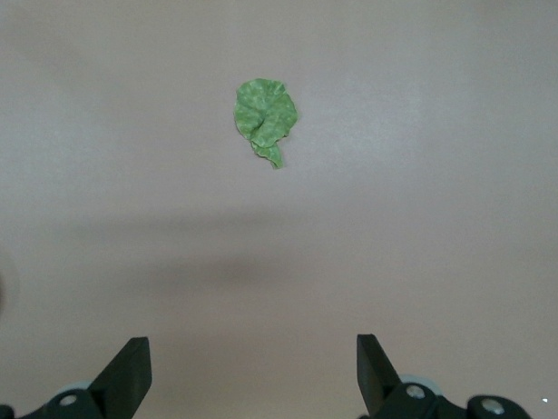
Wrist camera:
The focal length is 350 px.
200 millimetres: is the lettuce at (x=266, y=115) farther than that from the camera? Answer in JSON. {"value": true}
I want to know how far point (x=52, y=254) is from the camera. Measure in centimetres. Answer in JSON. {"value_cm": 63}
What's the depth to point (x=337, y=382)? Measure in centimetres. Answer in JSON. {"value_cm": 64}
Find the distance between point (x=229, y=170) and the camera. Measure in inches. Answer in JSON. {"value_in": 24}
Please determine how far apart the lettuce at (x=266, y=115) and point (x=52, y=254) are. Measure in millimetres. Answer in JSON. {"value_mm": 460}
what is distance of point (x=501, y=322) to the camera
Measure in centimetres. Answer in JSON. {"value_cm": 61}
